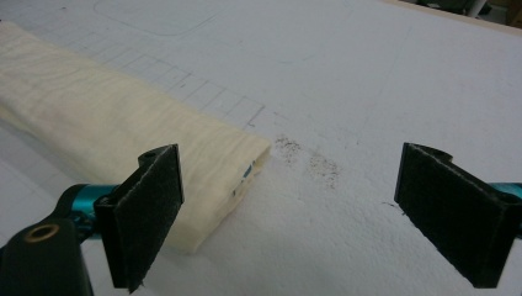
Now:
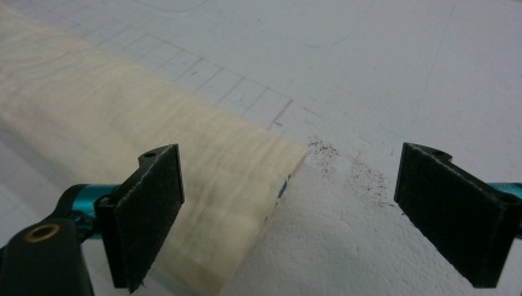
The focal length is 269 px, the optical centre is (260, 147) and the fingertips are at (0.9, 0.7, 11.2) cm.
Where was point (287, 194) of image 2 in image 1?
[254, 178]
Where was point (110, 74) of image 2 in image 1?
[114, 86]
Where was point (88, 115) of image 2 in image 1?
[97, 118]
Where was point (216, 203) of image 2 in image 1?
[196, 181]
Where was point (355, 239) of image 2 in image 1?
[309, 213]
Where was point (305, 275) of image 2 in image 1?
[266, 240]
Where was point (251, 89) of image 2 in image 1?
[231, 98]
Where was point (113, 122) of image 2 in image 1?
[118, 124]
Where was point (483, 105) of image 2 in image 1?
[427, 108]
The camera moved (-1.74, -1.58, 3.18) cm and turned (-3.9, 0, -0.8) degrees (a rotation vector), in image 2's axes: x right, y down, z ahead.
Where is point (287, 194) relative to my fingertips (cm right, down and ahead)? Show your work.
Same point in image 1: (254, 178)
Lens distortion: small
Without the rotation = (254, 178) rotated by (3.9, 0, 0.8) degrees = (254, 159)
Disparity in y = 159 − 194 = -35 px
Pixels from centre = 159 − 147 = 12 px
Depth = (focal length × move down − pixels from centre × move ahead) / disparity = (269 × (-1.58) − 12 × 3.18) / (-35) = (-425.02 − 38.16) / (-35) = -463.18 / (-35) = 13.2 cm
Right of the camera = (x − centre x) × depth / focal length = (287 − 260) × 13.2 / 269 = 1.3 cm
Down from the camera = (y − centre y) × depth / focal length = (194 − 147) × 13.2 / 269 = 2.3 cm
Offset = (right, down, depth) − fingertips = (1.3, 2.3, 13.2) − (0.9, 0.7, 11.2) = (0.4, 1.6, 2.0) cm
Between the fingers? no
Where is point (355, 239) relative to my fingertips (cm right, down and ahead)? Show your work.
Same point in image 1: (309, 213)
Lens distortion: small
Without the rotation = (309, 213) rotated by (3.9, 0, 0.8) degrees = (308, 195)
Disparity in x = 308 − 355 = -47 px
Pixels from centre = 308 − 260 = 48 px
Depth = (focal length × move right − pixels from centre × move ahead) / disparity = (269 × (-1.74) − 48 × 3.18) / (-47) = (-468.06 − 152.64) / (-47) = -620.7 / (-47) = 13.2 cm
Right of the camera = (x − centre x) × depth / focal length = (355 − 260) × 13.2 / 269 = 4.7 cm
Down from the camera = (y − centre y) × depth / focal length = (239 − 147) × 13.2 / 269 = 4.5 cm
Offset = (right, down, depth) − fingertips = (4.7, 4.5, 13.2) − (0.9, 0.7, 11.2) = (3.8, 3.8, 2.0) cm
Between the fingers? no
